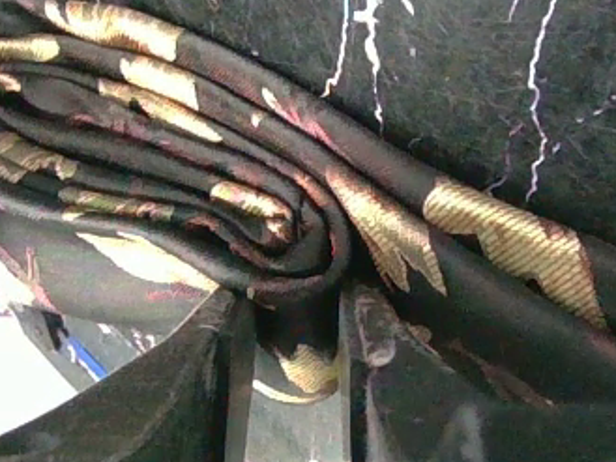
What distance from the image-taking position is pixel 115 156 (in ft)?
0.505

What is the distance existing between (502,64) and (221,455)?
0.066 meters

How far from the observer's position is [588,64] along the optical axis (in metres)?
0.094

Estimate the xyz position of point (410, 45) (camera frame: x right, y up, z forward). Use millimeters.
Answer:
(15, 26, 114)

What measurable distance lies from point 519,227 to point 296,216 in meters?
0.043

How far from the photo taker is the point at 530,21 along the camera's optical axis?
0.097m

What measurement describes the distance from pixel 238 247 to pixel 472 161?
0.144ft

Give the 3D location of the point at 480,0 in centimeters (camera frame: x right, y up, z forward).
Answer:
(2.2, 2.9, 10.1)

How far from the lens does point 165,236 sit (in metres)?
0.141

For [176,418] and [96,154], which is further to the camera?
[96,154]

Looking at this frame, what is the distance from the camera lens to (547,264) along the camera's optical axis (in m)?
0.110

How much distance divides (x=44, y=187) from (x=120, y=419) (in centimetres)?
8.1

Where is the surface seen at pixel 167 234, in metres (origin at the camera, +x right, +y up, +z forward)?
(-0.024, -0.001, 0.141)

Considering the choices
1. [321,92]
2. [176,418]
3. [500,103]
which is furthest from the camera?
[321,92]

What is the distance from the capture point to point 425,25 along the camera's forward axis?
11.0cm

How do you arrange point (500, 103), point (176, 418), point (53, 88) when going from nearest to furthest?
point (176, 418), point (500, 103), point (53, 88)

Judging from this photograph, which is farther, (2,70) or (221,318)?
(2,70)

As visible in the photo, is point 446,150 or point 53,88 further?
point 53,88

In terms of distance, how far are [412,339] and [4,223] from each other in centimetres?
8.5

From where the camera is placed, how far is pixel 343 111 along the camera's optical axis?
134 millimetres

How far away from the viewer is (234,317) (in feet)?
0.416

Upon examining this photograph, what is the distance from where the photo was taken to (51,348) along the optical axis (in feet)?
1.395

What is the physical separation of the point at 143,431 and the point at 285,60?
0.257 feet
